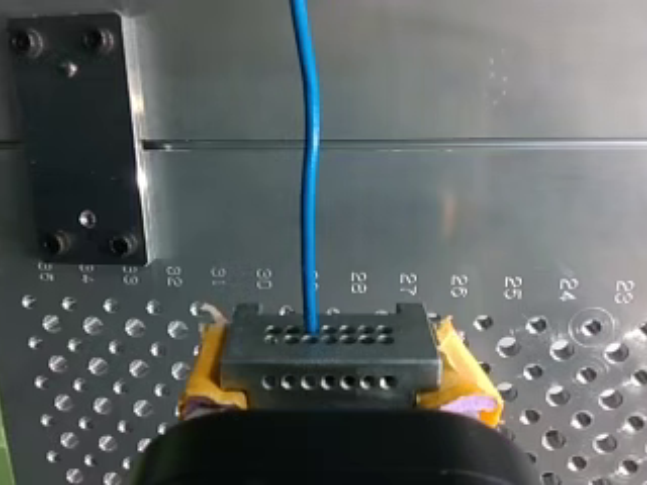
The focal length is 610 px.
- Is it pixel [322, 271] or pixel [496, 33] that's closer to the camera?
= pixel [496, 33]
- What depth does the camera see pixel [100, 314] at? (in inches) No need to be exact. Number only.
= 11
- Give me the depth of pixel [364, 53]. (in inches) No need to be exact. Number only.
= 9
